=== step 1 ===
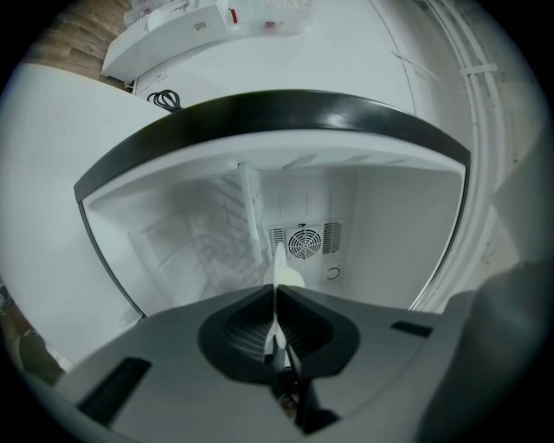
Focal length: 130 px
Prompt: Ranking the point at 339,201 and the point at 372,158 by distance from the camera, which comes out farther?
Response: point at 339,201

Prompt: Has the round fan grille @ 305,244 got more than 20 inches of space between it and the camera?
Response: No

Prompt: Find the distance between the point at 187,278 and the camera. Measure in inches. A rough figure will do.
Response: 9

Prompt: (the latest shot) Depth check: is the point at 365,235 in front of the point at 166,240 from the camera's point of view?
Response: No

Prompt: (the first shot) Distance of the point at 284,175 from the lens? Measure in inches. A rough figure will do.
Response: 10

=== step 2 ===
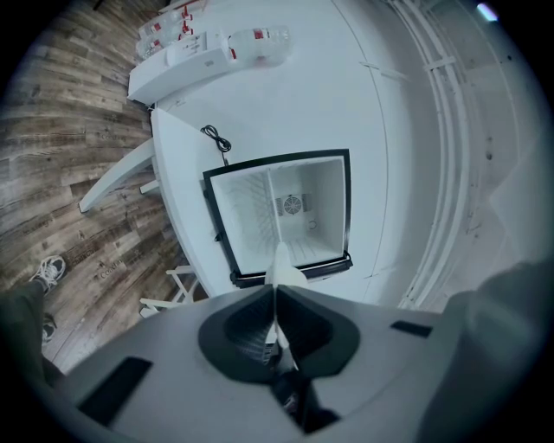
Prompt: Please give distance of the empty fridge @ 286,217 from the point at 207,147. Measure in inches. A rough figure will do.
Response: 18

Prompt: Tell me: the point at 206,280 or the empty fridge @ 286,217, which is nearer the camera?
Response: point at 206,280

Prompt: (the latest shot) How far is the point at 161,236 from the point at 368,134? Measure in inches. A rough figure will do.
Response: 68

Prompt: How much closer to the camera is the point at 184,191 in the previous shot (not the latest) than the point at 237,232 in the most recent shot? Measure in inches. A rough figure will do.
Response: 11

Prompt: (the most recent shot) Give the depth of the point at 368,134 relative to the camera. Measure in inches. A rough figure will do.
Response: 28

